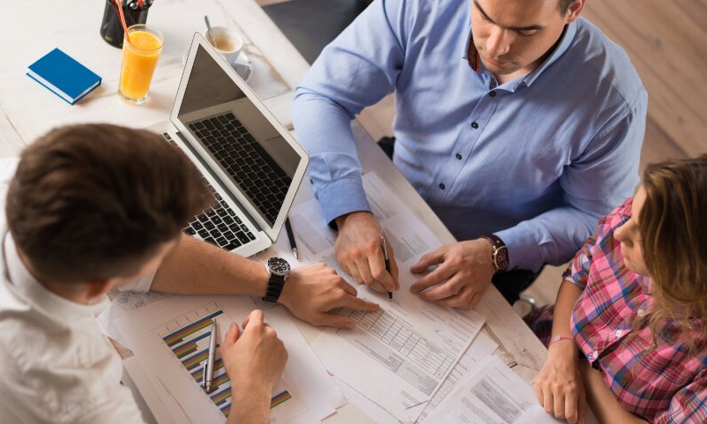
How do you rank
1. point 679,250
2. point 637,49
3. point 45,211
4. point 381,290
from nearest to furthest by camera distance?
point 45,211 < point 679,250 < point 381,290 < point 637,49

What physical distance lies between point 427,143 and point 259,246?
0.53 metres

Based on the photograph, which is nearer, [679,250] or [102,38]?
[679,250]

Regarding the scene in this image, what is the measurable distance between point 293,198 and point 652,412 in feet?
2.52

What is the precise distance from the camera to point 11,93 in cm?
154

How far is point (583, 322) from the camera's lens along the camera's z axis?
151 centimetres

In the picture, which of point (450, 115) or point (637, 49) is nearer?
point (450, 115)

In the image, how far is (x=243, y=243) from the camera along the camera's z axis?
1.47m

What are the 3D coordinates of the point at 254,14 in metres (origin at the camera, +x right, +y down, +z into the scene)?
(-0.23, -0.46, 1.82)

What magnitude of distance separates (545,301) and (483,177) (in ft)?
3.12

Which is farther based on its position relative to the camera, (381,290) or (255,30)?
(255,30)

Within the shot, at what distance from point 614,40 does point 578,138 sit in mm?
1945

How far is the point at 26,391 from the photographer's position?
931mm

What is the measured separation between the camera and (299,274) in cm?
141

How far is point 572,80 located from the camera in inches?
61.9

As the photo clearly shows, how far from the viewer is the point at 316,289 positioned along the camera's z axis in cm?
139

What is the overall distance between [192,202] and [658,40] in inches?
115

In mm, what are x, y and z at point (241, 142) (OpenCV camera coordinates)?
(-207, -129, 1460)

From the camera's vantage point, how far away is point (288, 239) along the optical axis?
151cm

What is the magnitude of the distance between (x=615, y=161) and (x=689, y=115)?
1.73 metres

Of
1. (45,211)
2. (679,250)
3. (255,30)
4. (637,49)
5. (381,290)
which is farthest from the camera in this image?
(637,49)

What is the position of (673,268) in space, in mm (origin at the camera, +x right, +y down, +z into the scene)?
(510, 90, 1236)

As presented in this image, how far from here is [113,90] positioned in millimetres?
1609
